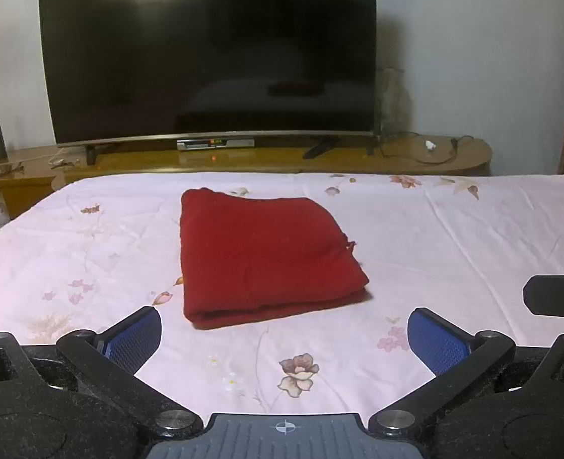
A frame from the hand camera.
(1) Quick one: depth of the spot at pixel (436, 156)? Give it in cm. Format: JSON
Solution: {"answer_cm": 118.4}
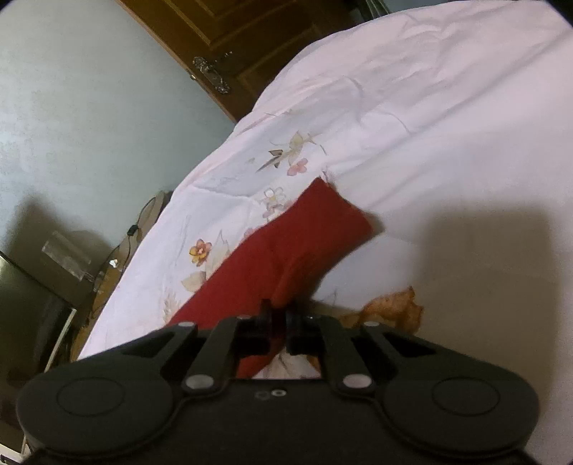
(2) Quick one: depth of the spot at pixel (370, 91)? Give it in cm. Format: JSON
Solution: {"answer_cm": 22.8}
